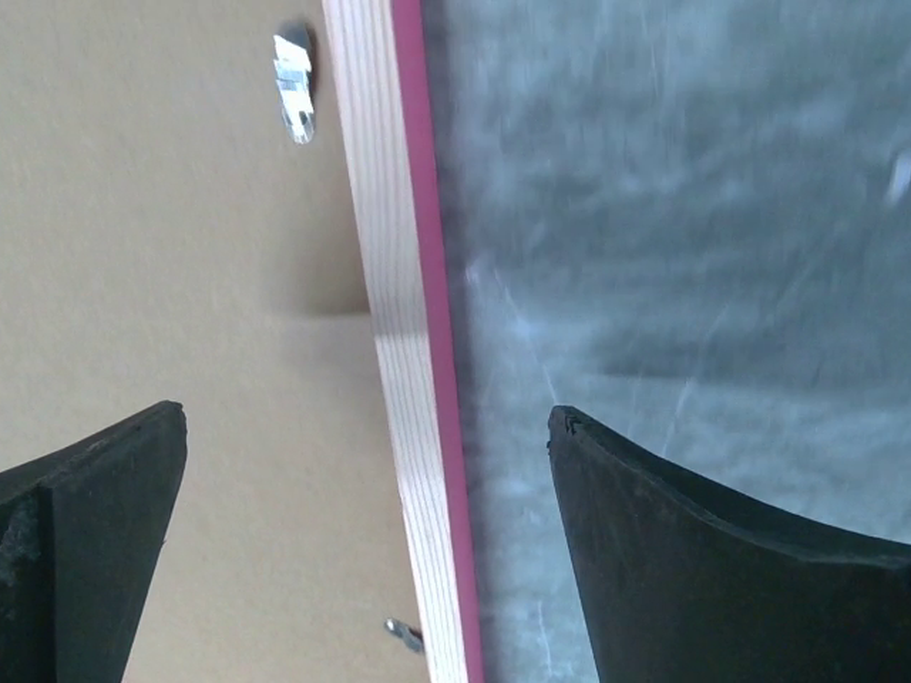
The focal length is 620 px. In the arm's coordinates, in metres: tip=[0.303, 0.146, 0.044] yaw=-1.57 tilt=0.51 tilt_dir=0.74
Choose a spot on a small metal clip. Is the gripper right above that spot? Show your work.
Small metal clip: pixel (291, 39)
Going straight down, the gripper lands at: (389, 380)
Error right in the image ≈ -0.025 m
Error up in the image ≈ 0.081 m
Image right, in the arm's axes = (cos(yaw), sin(yaw)) = (cos(-1.57), sin(-1.57)) = (0.001, -1.000)
Image up, in the arm's axes = (-sin(yaw), cos(yaw)) = (1.000, 0.001)
Move = error right · image right + error up · image up = -0.025 · (0.001, -1.000) + 0.081 · (1.000, 0.001) = (0.081, 0.025) m
New position = tip + move = (0.303, 0.146) + (0.081, 0.025) = (0.384, 0.171) m
Distance to move = √(0.081² + 0.025²) = 0.085 m
Lined up (within 0.02 m)? 0.085 ≥ 0.02, so no
